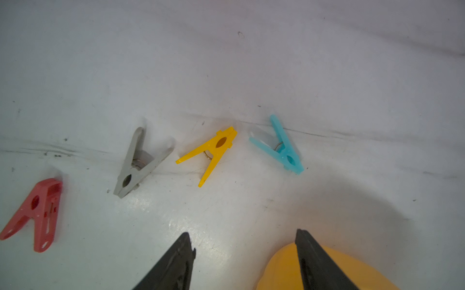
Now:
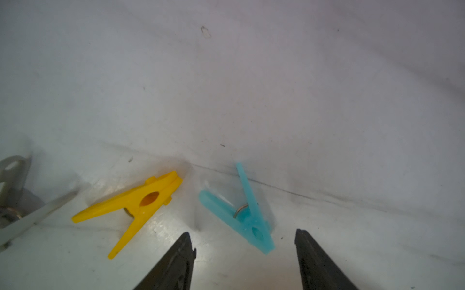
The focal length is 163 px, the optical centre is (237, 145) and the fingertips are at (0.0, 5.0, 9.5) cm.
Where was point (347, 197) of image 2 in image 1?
[349, 132]
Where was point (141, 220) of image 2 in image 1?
[216, 159]
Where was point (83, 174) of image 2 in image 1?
[175, 136]
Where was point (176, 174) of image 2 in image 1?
[232, 128]
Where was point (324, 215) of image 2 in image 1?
[335, 147]
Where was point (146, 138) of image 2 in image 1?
[211, 107]
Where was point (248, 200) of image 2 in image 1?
[282, 139]
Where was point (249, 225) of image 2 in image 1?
[284, 154]
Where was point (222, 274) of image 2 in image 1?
[269, 199]
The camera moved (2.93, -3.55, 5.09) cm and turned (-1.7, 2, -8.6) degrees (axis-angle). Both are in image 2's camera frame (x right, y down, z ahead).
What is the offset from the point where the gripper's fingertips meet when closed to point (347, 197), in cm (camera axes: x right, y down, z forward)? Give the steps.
Same point in image 1: (349, 132)
Lens distortion: small, but non-square pixels can throw off triangulation
Estimated depth ≈ 11.7 cm
Right of the camera ≈ 7.8 cm
Down from the camera ≈ 3.5 cm
Offset = (right, down, depth) - fingertips = (7.8, 3.5, 11.7) - (0.0, 5.0, 9.5) = (7.8, -1.5, 2.2) cm
Between the fingers? no
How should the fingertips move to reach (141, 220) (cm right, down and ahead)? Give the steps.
Same point in image 1: (216, 159)
Lens distortion: small
With the camera's turn undone = (216, 159) rotated by (1.7, -2, 8.6) degrees = (209, 150)
Parallax in y = 150 - 220 = -70 px
Pixels from centre = 150 - 145 = 5 px
Depth = (focal length * move down - pixels from centre * move ahead) / parallax = (163 * (-3.55) - 5 * 5.09) / (-70) = (-578.65 - 25.45) / (-70) = -604.1 / (-70) = 8.6 cm
Right of the camera ≈ -5.1 cm
Down from the camera ≈ 3.8 cm
Offset = (right, down, depth) - fingertips = (-5.1, 3.8, 8.6) - (0.0, 5.0, 9.5) = (-5.1, -1.2, -0.9) cm
Between the fingers? no
